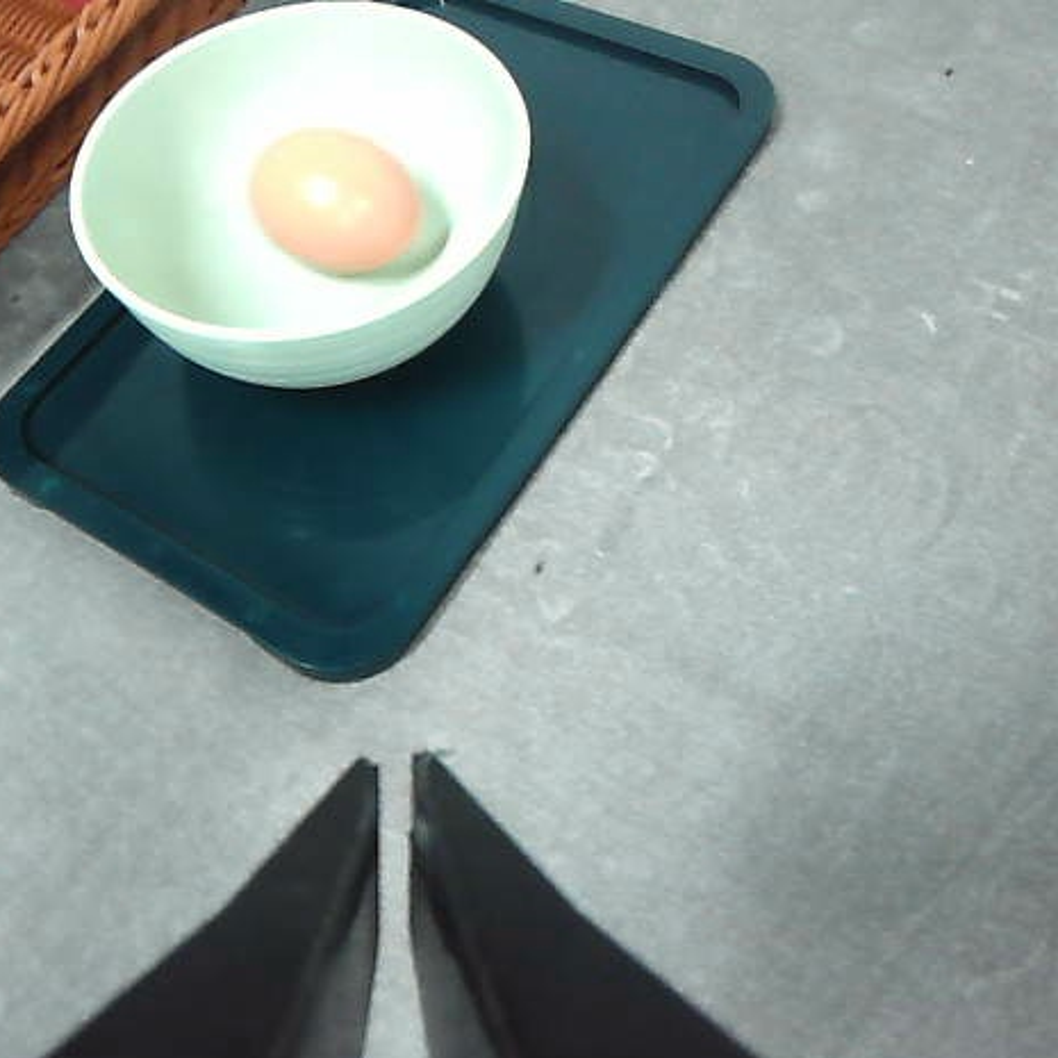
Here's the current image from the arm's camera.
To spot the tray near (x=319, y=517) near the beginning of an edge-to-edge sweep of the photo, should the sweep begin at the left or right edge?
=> Left
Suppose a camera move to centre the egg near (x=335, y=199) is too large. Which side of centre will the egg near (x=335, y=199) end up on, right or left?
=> Right
